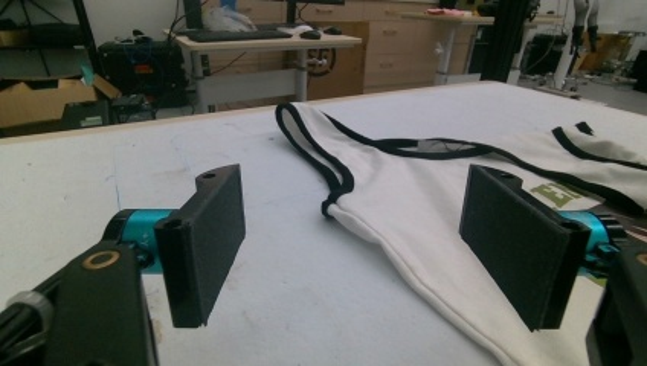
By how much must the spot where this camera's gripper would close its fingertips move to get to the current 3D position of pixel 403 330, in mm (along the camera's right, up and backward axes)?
(27, -66, -41)

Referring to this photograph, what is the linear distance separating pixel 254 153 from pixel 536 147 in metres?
0.292

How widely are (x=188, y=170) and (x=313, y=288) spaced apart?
0.169 m

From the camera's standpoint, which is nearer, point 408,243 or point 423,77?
point 408,243

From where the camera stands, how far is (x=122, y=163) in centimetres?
28.8

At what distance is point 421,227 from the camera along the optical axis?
0.727ft

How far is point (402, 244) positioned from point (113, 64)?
2.455 m

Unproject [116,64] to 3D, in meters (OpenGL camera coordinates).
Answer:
(-1.315, 0.752, -2.089)

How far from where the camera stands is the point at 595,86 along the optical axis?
345.4 centimetres

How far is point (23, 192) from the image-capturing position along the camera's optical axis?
9.53 inches

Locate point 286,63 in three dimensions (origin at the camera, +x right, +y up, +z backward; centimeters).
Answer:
(-22.1, 70.5, -194.7)

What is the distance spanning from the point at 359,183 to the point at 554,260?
0.668 feet

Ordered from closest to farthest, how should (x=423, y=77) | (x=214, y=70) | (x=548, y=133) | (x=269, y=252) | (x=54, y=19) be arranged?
(x=269, y=252), (x=548, y=133), (x=214, y=70), (x=54, y=19), (x=423, y=77)

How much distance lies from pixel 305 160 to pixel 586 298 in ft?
0.717

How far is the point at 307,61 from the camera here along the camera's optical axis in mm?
1994

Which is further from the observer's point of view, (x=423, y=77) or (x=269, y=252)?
(x=423, y=77)

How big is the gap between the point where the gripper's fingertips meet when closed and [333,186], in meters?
0.150

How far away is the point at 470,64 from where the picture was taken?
2.371 meters

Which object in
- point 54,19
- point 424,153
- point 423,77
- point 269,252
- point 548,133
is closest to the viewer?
point 269,252

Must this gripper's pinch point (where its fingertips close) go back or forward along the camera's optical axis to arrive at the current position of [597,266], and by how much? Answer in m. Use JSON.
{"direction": "back", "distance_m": 0.041}

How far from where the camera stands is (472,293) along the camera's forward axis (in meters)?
0.173

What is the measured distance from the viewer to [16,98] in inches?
56.76

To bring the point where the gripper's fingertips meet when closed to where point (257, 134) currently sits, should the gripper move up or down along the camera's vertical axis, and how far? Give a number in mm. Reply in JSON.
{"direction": "up", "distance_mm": 54}

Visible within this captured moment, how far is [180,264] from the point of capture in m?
0.068

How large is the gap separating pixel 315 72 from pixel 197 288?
2.181 m

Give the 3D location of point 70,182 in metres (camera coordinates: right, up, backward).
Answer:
(-0.198, 0.001, -0.257)

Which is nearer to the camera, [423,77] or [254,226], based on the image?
[254,226]
